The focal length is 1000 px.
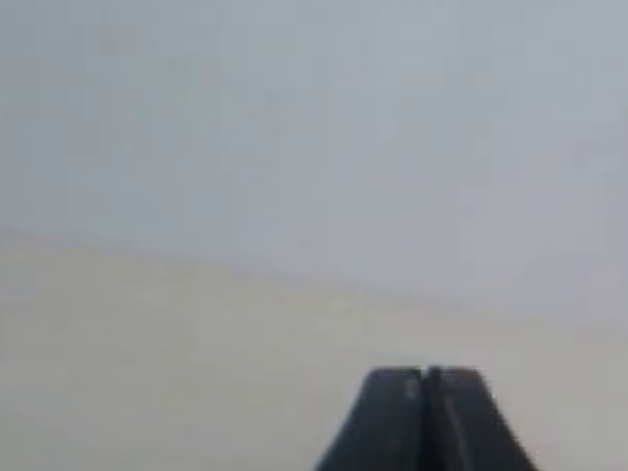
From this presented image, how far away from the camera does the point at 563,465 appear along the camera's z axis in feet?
1.96

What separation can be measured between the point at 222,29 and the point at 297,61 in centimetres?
5.5

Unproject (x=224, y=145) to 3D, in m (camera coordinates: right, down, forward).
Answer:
(-0.063, -0.065, 0.719)

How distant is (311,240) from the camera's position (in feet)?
2.44

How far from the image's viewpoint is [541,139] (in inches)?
27.63

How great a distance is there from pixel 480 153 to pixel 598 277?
0.441 feet

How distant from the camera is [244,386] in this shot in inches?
24.20

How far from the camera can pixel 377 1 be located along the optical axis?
0.67 metres

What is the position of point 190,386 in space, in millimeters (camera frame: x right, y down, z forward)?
(-71, 88, 605)

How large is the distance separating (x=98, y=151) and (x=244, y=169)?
0.10m

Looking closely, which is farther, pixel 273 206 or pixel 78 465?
pixel 273 206

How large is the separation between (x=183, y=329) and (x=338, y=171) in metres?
0.16

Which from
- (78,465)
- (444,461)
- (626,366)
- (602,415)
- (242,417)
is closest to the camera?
(444,461)

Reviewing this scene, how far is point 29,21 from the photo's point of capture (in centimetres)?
69.4

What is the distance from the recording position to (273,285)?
752 mm

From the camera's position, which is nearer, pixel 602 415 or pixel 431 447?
pixel 431 447

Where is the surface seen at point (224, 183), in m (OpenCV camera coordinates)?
(-0.064, -0.038, 0.731)

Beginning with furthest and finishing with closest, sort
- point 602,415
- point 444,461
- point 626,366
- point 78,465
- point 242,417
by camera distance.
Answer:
1. point 626,366
2. point 602,415
3. point 242,417
4. point 78,465
5. point 444,461

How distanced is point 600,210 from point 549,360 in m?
0.12

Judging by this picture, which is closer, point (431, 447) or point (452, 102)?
point (431, 447)

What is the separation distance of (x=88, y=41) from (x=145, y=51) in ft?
0.12

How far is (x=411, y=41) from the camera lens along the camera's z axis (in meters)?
0.68

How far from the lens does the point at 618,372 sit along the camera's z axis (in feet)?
2.36
